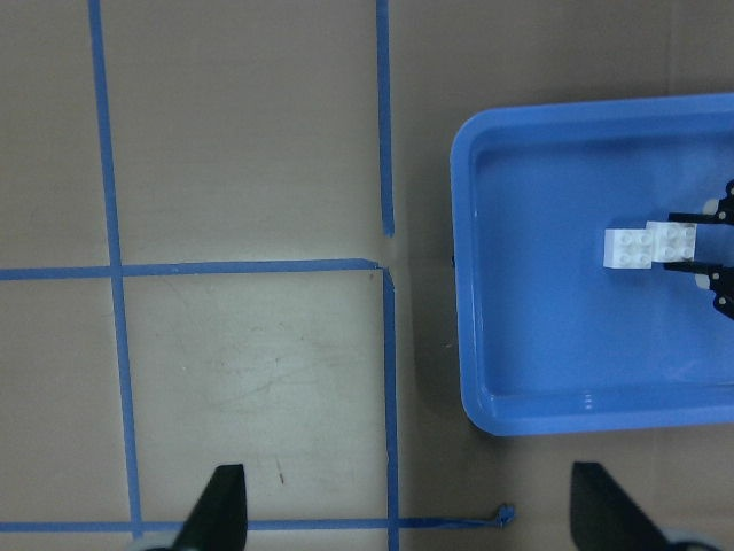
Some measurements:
Q1. In a straight line, how far is the block at column 627, row 247 from the fingertips, in mm? Reply in plain English.
A1. About 353 mm straight-line.

